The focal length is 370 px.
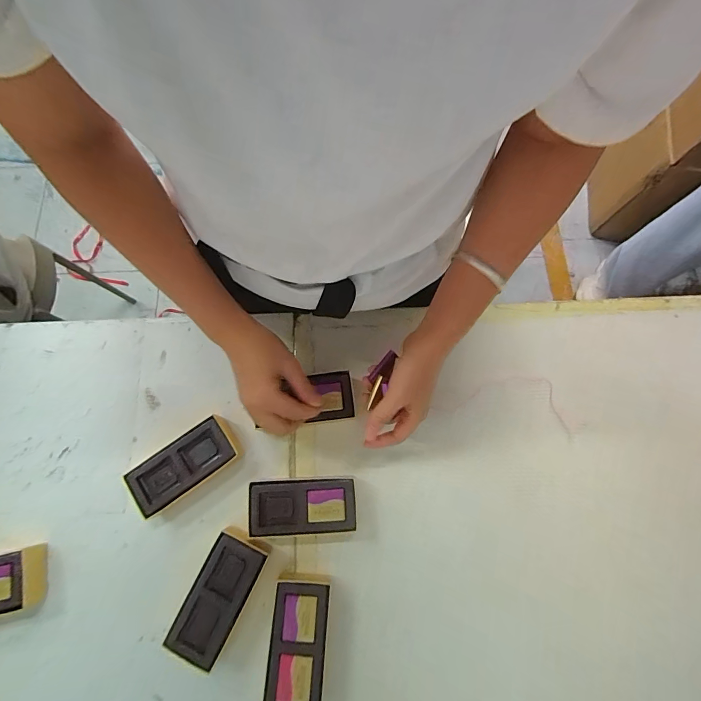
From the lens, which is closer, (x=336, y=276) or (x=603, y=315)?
(x=336, y=276)

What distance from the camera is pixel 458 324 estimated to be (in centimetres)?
33.7

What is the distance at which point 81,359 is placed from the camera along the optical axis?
464 millimetres

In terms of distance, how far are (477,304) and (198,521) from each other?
14.67 inches

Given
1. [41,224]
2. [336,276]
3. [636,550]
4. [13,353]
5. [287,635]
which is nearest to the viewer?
[336,276]

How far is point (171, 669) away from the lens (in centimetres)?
37.8

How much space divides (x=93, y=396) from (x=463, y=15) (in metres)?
0.506

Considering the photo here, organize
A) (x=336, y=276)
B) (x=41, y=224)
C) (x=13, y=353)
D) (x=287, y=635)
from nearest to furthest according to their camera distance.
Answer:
1. (x=336, y=276)
2. (x=287, y=635)
3. (x=13, y=353)
4. (x=41, y=224)

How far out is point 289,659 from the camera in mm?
355

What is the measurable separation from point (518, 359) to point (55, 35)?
19.09 inches

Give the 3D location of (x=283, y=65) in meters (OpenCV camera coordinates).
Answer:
(-0.031, -0.129, 0.168)

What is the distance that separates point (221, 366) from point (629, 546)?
510 millimetres

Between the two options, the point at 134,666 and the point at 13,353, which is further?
the point at 13,353

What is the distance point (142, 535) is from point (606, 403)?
569 millimetres

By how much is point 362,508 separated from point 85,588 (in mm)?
309

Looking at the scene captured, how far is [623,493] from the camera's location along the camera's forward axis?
0.431 metres

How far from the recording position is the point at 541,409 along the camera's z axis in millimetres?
456

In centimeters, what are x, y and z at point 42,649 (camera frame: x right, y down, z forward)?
(-31.8, 30.8, 38.3)

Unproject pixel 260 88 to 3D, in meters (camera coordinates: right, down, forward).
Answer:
(-0.043, -0.124, 0.176)

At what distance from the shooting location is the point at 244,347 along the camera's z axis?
34.5 cm

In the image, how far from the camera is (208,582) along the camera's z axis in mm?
374

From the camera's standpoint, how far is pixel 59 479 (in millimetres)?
425
